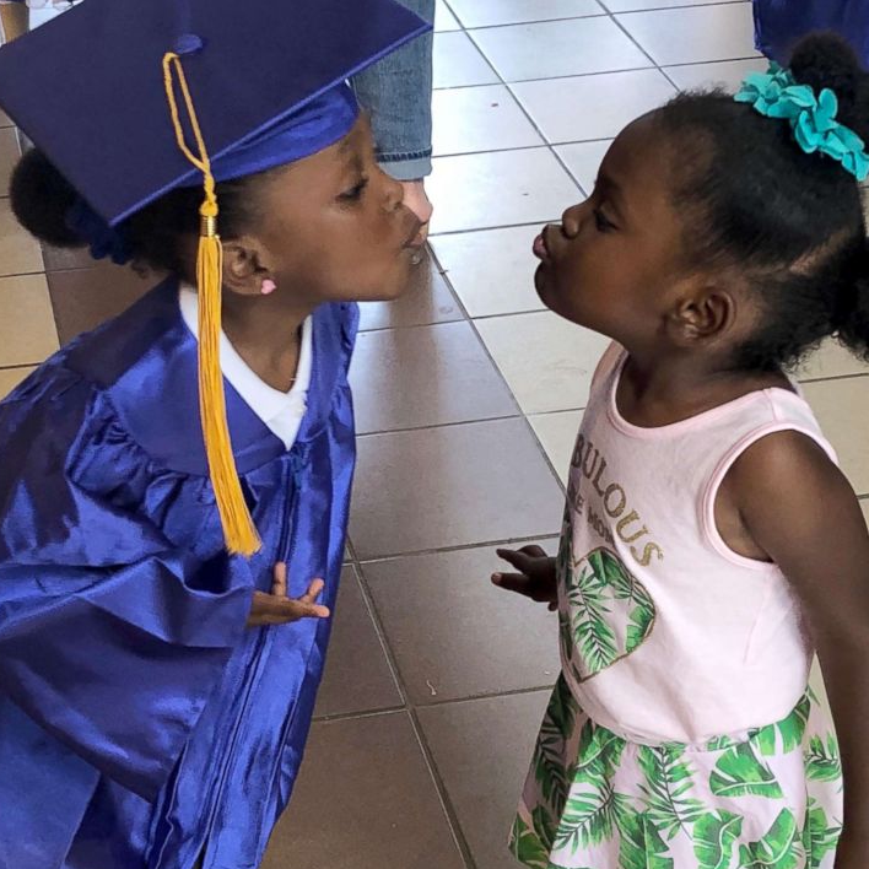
Depth reading at the pink tank top?
Roughly 4.6 ft.

Work out how far the green palm leaf skirt is from the camera's viewpoint.
It's roughly 4.8 ft from the lens.

Compute the depth of the gold tassel in camera coordinates.
Somewhere near 4.8 ft.

Give the depth of the gown sleeve @ [90, 589] relative to the camera.
It's about 4.8 ft away.

Find the real distance, not the image one, between the gold tassel @ [212, 332] and the green palm leaf skirt @ [689, 858].
Estimated: 1.5 ft.

how far away is the pink tank top @ [674, 577] from the gown sleeve @ [90, 589]
I'd say 1.2 ft.

